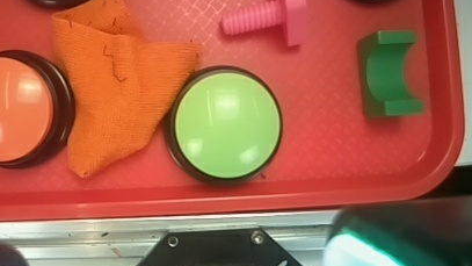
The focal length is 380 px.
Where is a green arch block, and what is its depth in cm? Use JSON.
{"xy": [390, 74], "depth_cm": 27.3}
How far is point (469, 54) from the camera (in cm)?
30.0
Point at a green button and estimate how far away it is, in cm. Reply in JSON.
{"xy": [226, 123], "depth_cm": 24.5}
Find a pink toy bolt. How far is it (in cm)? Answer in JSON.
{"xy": [270, 16], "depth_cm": 26.3}
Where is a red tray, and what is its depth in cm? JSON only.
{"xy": [181, 188], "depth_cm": 27.0}
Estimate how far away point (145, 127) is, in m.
0.254
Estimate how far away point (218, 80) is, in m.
0.247
